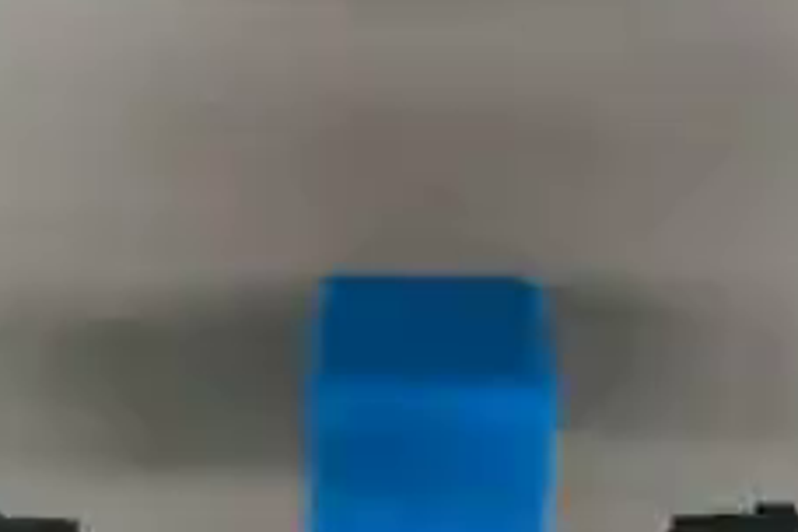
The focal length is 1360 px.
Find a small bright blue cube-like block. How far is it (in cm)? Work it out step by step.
Location: (432, 365)
Endpoints: (309, 434), (554, 434)
Size in pixels = 554 - 309 = 245 px
Real size ≈ 3.4 cm
Depth = focal length * real size / size in pixels = 1360 * 3.4 / 245 = 18.9 cm
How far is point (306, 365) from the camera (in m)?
0.224
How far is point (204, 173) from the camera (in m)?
0.212
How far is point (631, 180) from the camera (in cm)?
21.7
